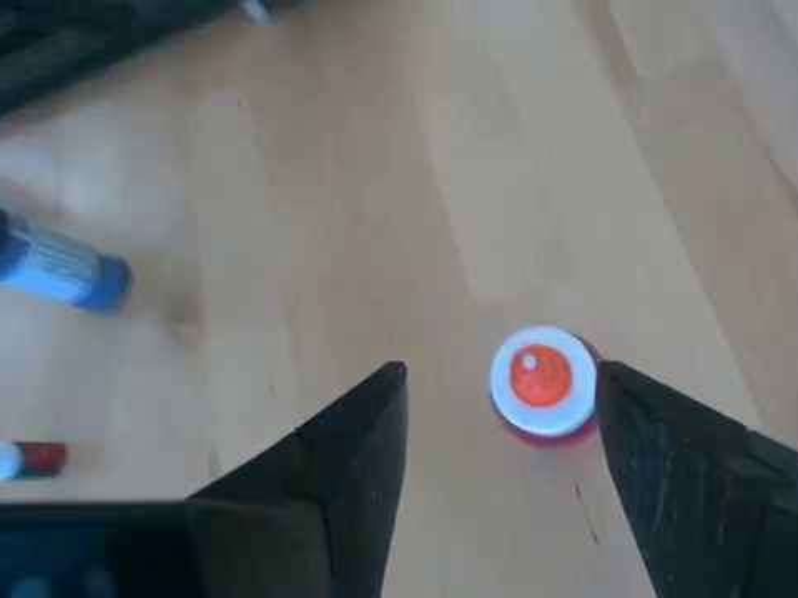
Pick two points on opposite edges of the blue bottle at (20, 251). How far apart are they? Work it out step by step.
Real span ≈ 3.4 cm
Edges: (10, 288), (29, 221)
Span in the image = √((29 - 10)² + (288 - 221)²) = 70 px
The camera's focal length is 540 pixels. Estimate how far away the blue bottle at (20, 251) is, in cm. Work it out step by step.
Depth = focal length · real span / span in the image = 540 · 3.4 / 70 = 26.2 cm
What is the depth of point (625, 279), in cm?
23.1
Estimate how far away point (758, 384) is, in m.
0.206
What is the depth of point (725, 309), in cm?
21.7
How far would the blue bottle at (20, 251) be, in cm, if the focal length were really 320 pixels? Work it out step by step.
Depth = focal length · real span / span in the image = 320 · 3.4 / 70 = 15.5 cm
